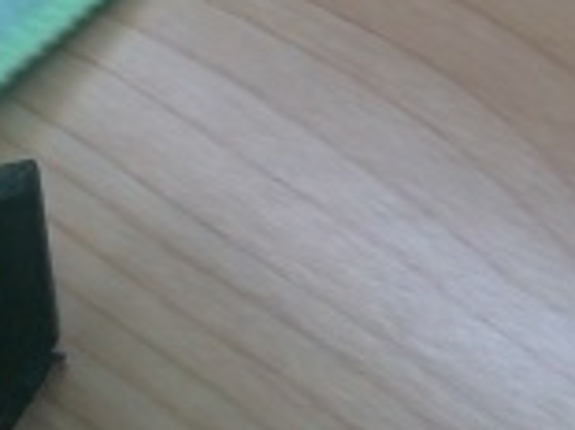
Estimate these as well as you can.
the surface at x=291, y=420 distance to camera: 9.7 centimetres
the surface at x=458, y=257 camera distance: 10.1 centimetres
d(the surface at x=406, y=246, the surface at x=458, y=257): 0.7 centimetres
